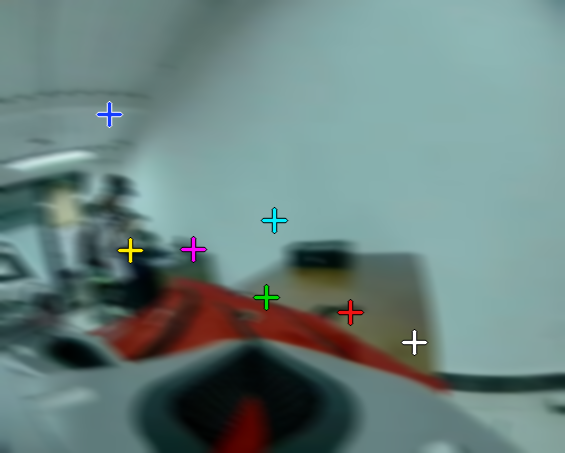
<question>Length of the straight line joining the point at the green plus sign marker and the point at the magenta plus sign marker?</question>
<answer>141.0 centimetres</answer>
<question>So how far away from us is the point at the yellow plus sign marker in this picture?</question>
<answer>120.5 centimetres</answer>
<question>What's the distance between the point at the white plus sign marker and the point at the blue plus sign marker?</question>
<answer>358.5 centimetres</answer>
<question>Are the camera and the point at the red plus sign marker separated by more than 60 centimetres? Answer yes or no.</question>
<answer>No</answer>
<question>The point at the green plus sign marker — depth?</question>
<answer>51.6 centimetres</answer>
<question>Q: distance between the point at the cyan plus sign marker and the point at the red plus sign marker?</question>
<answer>75.1 centimetres</answer>
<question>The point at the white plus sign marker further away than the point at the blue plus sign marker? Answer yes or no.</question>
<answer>No</answer>
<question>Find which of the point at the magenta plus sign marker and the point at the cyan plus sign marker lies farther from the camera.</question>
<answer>The point at the magenta plus sign marker</answer>
